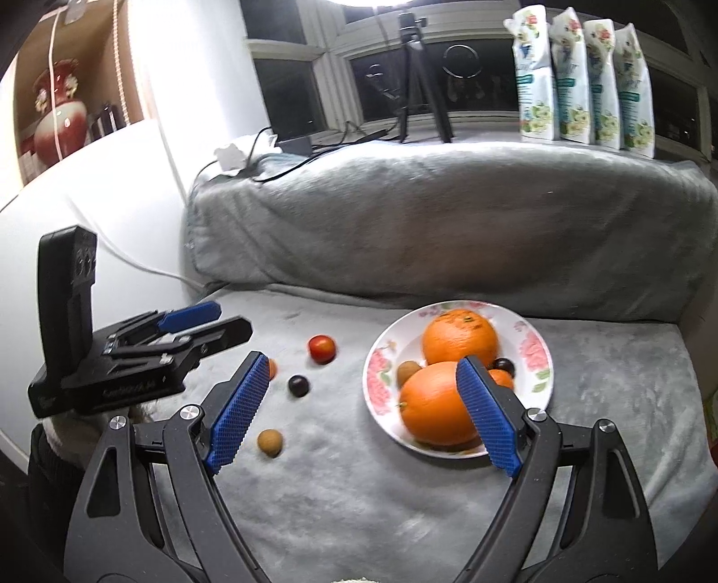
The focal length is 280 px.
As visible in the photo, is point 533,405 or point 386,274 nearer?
point 533,405

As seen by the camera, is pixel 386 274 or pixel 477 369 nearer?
pixel 477 369

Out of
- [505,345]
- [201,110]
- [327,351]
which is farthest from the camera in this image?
[201,110]

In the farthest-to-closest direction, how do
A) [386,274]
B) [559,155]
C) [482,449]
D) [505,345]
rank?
[386,274]
[505,345]
[559,155]
[482,449]

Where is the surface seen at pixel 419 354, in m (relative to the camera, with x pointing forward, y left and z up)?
(0.282, -0.063, -0.075)

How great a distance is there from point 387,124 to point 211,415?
1105 millimetres

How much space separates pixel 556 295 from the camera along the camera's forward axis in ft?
0.854

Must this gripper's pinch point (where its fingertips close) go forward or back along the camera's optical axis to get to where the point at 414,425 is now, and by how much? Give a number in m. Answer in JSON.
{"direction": "forward", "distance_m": 0.039}

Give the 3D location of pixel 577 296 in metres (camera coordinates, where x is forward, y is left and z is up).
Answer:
(0.246, -0.249, -0.016)

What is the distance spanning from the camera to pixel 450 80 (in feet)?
2.535

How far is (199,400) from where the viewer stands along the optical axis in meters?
0.290

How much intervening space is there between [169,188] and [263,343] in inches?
14.40

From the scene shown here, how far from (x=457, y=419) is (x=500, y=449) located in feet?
0.320

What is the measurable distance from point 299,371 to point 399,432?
0.500 ft

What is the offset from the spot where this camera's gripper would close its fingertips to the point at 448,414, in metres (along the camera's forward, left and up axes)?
(0.028, -0.055, -0.048)

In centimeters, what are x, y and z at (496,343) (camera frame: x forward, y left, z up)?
(22.9, -12.5, -5.6)

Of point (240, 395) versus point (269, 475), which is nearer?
point (240, 395)

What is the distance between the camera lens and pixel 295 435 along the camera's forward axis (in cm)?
23.8

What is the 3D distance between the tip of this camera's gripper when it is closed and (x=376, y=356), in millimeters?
146

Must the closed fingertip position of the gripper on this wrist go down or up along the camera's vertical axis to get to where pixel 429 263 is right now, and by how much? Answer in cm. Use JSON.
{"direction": "up", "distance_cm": 5.8}

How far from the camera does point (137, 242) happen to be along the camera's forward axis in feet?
1.237

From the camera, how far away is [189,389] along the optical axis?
0.308 metres

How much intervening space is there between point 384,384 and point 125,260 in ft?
1.557

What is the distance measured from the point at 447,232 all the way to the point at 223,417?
0.838ft

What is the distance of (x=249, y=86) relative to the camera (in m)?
0.531

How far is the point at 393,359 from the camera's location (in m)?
0.273

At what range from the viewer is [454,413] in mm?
157
